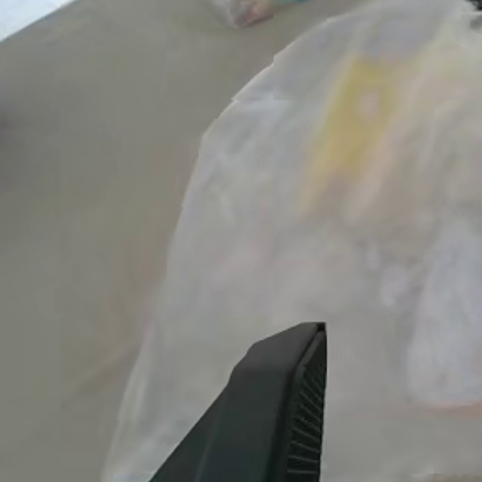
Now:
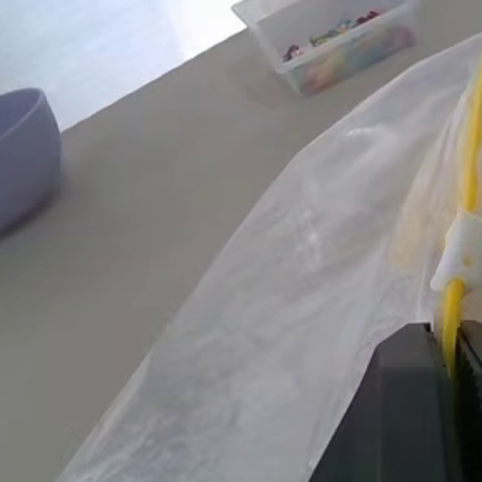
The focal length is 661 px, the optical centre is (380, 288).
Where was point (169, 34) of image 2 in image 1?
out of view
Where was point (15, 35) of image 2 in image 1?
out of view
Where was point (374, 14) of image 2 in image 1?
out of view
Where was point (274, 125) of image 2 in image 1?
[213, 59]
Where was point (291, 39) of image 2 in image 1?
out of view
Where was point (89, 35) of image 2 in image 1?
out of view
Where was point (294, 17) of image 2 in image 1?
out of view
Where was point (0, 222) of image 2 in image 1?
out of view
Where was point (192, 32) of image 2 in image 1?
out of view
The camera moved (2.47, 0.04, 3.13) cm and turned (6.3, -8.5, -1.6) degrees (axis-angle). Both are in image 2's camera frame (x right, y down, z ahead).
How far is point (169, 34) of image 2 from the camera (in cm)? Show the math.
In image 1: out of view, so can't triangulate
Depth ~ 74.0 cm
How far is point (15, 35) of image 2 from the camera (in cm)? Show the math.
In image 1: out of view, so can't triangulate
Depth ~ 67.7 cm
